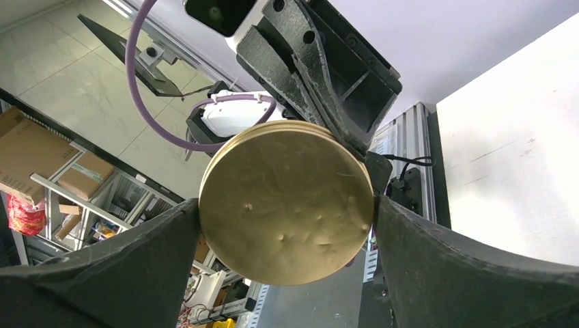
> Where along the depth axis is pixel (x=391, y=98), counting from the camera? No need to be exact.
18 cm
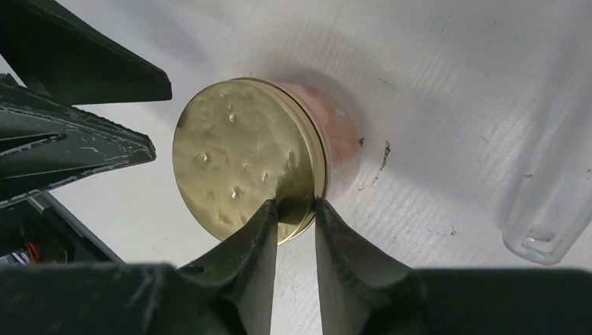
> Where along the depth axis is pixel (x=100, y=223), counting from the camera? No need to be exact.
34 cm
